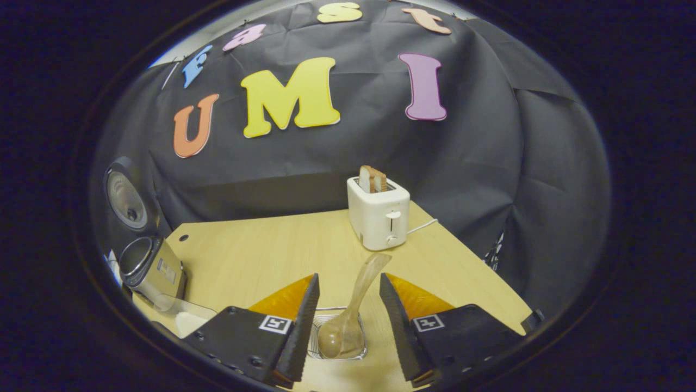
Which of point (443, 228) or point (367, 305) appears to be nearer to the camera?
point (367, 305)

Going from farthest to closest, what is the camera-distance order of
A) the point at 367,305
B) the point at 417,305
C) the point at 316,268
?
the point at 316,268 > the point at 367,305 > the point at 417,305

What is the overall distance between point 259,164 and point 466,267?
0.744m

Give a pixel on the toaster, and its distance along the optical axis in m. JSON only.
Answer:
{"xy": [379, 214], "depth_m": 0.395}

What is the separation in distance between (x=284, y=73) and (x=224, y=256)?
2.417 ft

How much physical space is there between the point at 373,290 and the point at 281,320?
0.304 metres

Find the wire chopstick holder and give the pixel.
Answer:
(364,345)

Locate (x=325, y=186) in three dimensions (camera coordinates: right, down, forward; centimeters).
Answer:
(-8.7, -5.6, 63.0)

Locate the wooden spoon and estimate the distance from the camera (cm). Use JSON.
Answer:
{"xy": [348, 316], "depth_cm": 17.5}

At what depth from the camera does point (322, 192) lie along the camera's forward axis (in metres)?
0.643

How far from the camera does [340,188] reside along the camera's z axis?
2.087ft

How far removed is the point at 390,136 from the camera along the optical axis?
0.541 meters

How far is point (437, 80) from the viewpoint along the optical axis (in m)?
0.422

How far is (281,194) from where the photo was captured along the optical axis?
63.4 cm

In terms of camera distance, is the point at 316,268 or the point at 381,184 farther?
the point at 381,184

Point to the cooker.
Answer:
[149, 267]

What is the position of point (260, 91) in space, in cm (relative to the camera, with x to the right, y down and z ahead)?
(-33.5, -45.9, 47.0)

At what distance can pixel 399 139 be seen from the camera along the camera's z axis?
0.547m

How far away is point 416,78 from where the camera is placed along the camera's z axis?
16.77 inches

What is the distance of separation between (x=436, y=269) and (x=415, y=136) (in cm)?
47.2

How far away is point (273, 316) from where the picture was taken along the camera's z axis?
2.59 inches
